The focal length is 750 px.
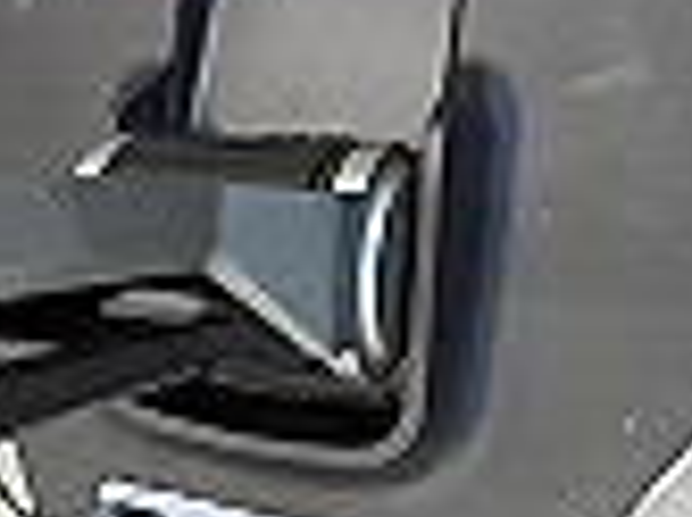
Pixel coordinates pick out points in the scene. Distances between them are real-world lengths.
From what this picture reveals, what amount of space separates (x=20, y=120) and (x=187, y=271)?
351 mm

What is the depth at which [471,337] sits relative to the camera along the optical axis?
0.384 metres

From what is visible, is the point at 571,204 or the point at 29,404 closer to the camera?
the point at 29,404

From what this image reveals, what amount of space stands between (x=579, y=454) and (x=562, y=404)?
26 millimetres

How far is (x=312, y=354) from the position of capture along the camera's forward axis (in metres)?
0.329

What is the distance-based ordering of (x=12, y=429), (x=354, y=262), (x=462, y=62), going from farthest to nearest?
1. (x=462, y=62)
2. (x=354, y=262)
3. (x=12, y=429)

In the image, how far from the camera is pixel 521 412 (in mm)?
380

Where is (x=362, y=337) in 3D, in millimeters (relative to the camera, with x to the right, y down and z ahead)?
(8, 37, 350)

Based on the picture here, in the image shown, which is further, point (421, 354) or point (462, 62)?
point (462, 62)

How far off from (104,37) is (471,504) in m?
0.382

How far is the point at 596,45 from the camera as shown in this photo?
384 millimetres

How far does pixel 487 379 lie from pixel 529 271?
6.0 cm

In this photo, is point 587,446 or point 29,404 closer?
point 29,404

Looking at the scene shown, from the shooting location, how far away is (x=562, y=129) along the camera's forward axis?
38.5 cm

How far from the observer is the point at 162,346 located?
0.891 ft

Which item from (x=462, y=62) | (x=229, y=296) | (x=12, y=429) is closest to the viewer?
(x=12, y=429)

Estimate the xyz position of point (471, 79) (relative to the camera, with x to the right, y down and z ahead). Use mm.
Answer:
(68, -97, 404)

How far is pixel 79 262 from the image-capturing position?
21.1 cm

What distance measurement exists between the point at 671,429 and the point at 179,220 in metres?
0.254

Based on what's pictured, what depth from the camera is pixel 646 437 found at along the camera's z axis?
0.359 meters

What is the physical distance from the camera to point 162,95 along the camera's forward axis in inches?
19.54

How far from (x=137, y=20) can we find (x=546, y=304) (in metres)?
0.327

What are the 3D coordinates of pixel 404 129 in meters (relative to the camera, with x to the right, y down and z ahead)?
(0.036, -0.078, 0.454)
